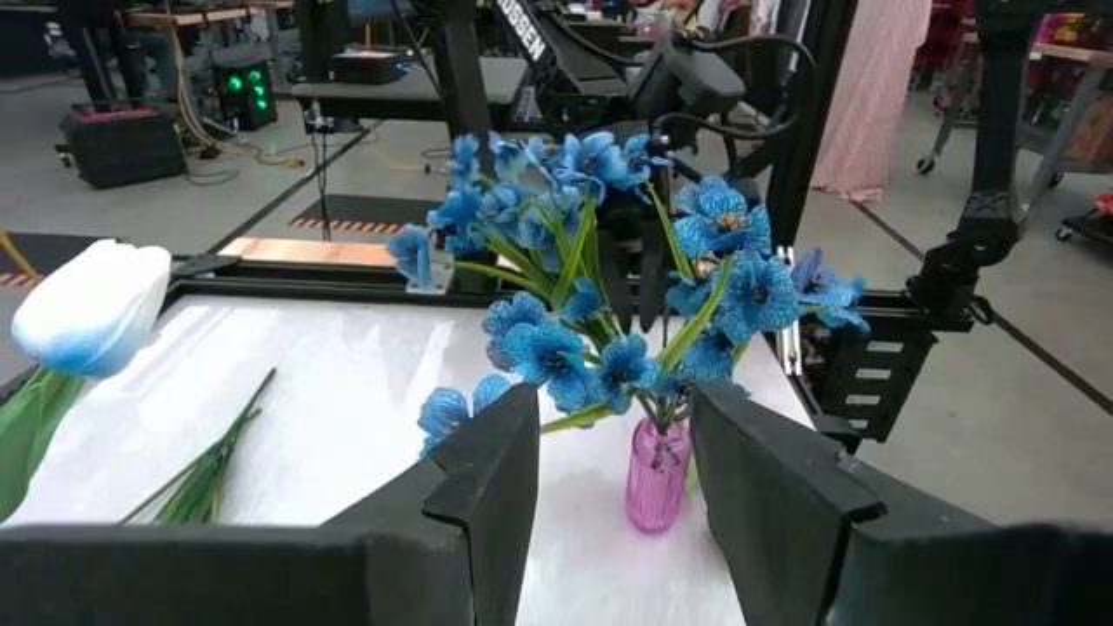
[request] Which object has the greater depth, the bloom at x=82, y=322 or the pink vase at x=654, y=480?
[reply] pink vase
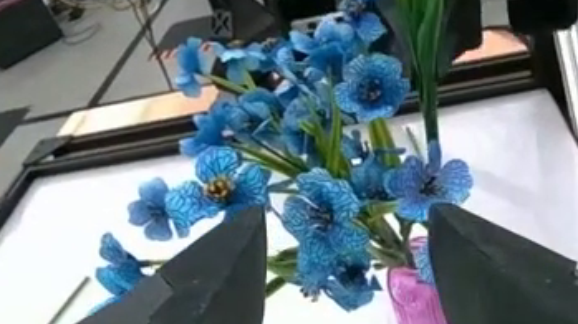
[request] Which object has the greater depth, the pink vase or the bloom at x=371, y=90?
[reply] pink vase
